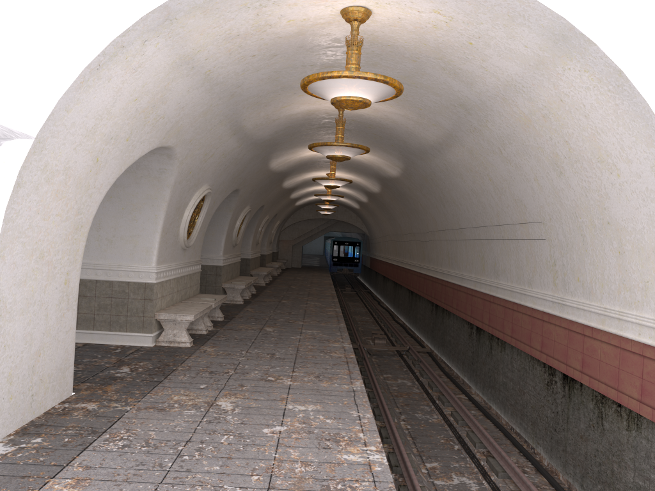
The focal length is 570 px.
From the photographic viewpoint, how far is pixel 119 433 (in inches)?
193

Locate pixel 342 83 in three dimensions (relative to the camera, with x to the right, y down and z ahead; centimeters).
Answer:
(14, -148, 519)

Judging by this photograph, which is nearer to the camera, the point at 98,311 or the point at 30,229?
the point at 30,229

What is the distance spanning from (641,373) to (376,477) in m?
2.86

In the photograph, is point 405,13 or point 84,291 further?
point 84,291

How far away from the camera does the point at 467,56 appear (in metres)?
5.93

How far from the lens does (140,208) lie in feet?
28.0

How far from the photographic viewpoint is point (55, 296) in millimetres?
5423

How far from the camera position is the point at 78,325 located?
8670 mm

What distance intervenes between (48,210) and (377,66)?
13.9 feet

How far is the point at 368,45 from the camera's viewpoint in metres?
6.45

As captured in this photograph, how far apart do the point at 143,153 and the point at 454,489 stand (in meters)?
5.43

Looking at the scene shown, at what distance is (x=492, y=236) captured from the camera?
9805mm

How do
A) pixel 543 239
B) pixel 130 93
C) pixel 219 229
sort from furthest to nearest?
pixel 219 229 > pixel 543 239 > pixel 130 93

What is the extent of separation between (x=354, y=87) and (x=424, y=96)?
2.82 meters

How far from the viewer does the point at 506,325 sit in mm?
9183

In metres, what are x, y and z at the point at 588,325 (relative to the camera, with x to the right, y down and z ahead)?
(2.93, 0.89, 6.36)

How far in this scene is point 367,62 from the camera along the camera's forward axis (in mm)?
7035

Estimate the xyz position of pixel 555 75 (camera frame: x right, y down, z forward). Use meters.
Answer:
(2.08, -1.55, 5.17)

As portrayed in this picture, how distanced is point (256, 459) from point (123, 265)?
16.7 feet

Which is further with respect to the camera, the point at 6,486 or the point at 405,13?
the point at 405,13

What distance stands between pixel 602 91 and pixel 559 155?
4.88 feet

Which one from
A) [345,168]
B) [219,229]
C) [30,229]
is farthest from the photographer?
[345,168]
